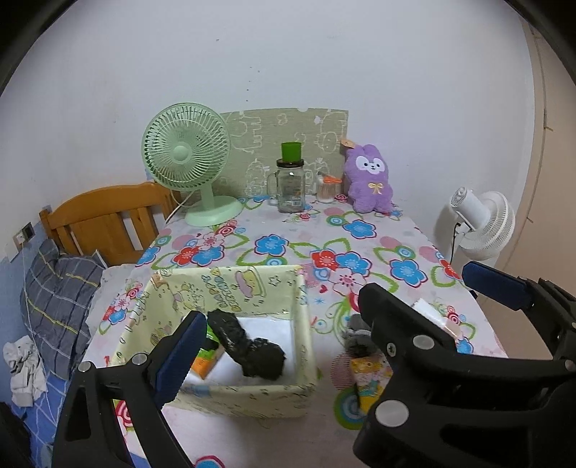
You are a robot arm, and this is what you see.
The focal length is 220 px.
Input: Need depth of the black rolled sock at pixel [248, 346] from the camera. In centimetres, please.
Output: 22.8 cm
Input: I want to know how far the yellow packet at pixel [369, 376] is from the camera. In centimetres, please.
Output: 21.1 cm
Input: The grey sock at pixel [356, 334] — depth, in centimetres?
Output: 24.6 cm
